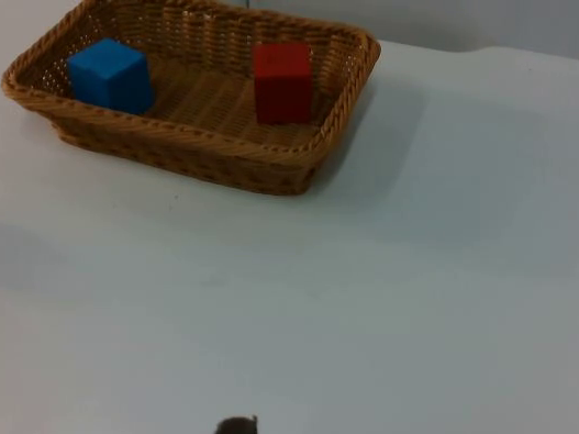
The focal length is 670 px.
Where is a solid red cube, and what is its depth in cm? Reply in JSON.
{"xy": [282, 65], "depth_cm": 57.7}
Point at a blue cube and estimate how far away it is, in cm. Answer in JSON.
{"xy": [109, 76], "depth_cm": 56.9}
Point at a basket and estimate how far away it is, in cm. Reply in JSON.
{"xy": [200, 131], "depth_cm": 51.7}
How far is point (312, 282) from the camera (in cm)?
50.1
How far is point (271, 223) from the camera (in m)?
0.542
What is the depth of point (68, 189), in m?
0.569
